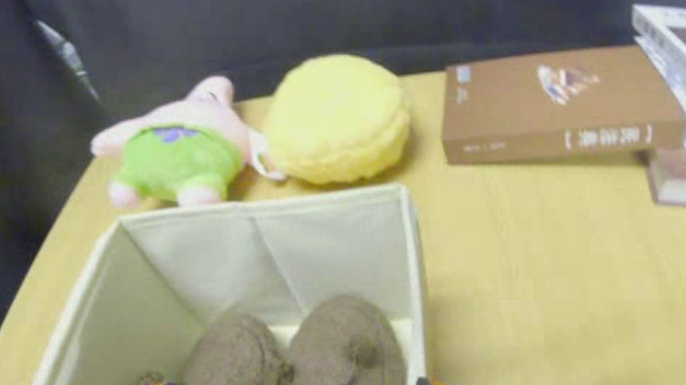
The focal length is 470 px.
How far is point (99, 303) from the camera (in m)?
0.272
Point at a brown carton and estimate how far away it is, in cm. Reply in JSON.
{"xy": [581, 101], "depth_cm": 43.8}
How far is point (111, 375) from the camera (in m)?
0.267
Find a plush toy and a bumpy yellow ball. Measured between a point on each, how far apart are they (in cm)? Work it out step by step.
Plush toy: at (184, 144), depth ≈ 49.9 cm
Bumpy yellow ball: at (338, 127), depth ≈ 46.1 cm
Difference across the image ≈ 16.5 cm
Depth difference = 49.9 - 46.1 = 3.8 cm
Straight-line distance = sqrt(difference across the image^2 + depth difference^2) = sqrt(16.5^2 + 3.8^2) = 16.9 cm
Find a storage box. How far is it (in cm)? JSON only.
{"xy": [268, 256], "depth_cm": 31.4}
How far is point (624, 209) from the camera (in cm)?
39.5
